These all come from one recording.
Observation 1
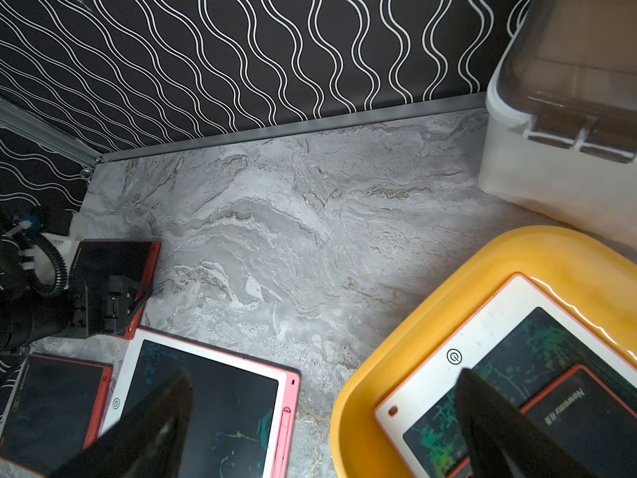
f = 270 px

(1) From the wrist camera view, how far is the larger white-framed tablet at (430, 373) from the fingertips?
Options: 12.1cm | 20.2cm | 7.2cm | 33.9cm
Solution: 20.2cm
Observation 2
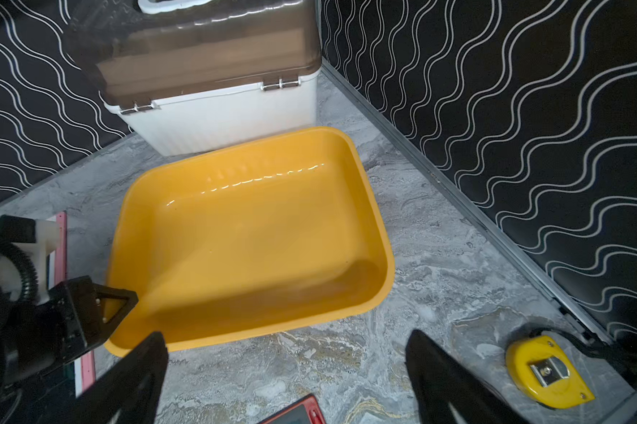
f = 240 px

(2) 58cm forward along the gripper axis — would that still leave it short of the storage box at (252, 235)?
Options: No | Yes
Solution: No
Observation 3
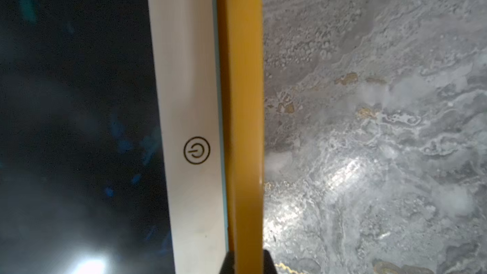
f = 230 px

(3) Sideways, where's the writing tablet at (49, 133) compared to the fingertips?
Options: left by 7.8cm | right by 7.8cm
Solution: left by 7.8cm
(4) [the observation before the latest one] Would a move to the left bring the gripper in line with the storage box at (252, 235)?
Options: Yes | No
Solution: Yes
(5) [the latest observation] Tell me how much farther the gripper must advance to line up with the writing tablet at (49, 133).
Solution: 1.6cm.
